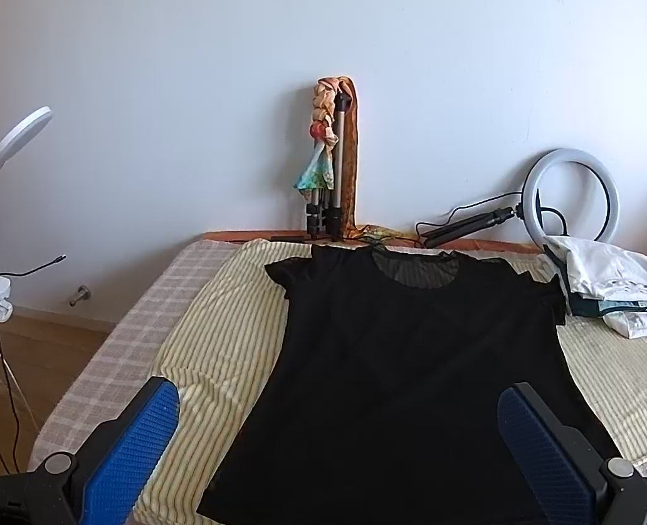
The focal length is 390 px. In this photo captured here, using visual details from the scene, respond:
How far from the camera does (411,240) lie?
2.554 ft

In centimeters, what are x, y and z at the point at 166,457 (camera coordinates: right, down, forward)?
(-15.3, 18.7, 31.4)

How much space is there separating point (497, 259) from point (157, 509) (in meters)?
0.67

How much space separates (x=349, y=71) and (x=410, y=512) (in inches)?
27.81

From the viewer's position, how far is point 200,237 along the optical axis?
86.1cm

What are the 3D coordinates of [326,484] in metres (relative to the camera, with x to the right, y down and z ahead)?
(0.001, 0.191, 0.291)

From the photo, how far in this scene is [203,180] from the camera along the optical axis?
0.80 metres

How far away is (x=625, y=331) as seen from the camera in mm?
455

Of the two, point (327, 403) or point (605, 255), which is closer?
point (327, 403)

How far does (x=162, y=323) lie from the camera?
1.724 ft

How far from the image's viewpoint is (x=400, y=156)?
0.74 m

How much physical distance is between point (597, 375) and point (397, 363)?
0.906 feet

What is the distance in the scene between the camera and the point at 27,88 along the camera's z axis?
71.6 cm

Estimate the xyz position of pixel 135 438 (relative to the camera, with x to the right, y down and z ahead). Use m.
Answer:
(-0.047, 0.044, 0.081)

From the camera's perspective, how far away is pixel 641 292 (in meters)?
0.49

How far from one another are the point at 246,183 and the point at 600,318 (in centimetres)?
73.0

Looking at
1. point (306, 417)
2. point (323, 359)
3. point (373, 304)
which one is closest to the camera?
point (306, 417)

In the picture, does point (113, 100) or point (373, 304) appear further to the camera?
point (113, 100)

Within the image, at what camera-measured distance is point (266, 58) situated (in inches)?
26.55

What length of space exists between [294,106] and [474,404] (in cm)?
61.7

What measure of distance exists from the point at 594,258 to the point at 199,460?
0.68m

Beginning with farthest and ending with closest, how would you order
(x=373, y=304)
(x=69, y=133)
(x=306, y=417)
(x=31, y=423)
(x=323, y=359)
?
(x=69, y=133), (x=31, y=423), (x=373, y=304), (x=323, y=359), (x=306, y=417)

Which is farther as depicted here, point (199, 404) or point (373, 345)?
point (373, 345)
